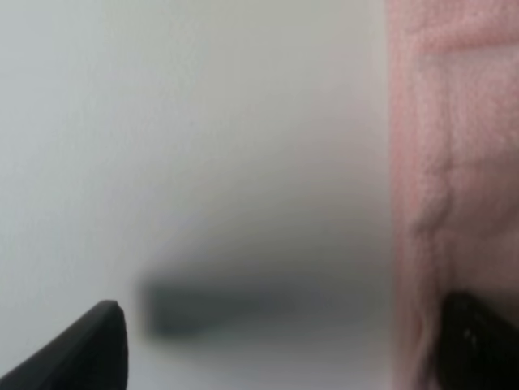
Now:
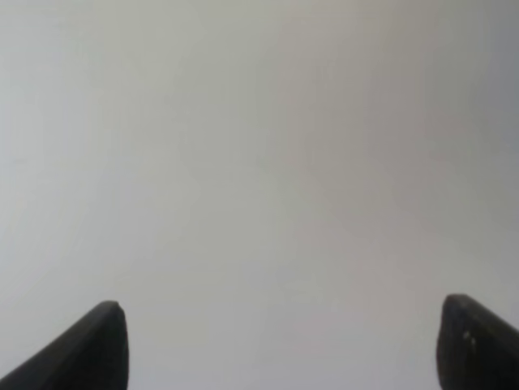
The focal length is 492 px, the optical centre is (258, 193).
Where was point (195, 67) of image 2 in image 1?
out of view
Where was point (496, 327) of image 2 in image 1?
on the gripper
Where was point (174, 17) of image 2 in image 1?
out of view
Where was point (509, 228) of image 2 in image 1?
out of view
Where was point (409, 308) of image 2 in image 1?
out of view
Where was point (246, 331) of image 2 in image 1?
out of view
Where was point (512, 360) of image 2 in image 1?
on the gripper
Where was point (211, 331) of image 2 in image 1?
out of view
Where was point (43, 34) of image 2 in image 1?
out of view
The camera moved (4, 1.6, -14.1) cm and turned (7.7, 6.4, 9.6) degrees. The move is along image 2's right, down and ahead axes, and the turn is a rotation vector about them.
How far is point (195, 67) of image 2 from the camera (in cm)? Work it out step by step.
In image 1: out of view, so can't triangulate
Depth by eye ~ 22.8 cm
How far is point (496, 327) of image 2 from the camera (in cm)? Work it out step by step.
In image 1: it moves with the camera, so can't triangulate
Depth by eye ~ 8.9 cm
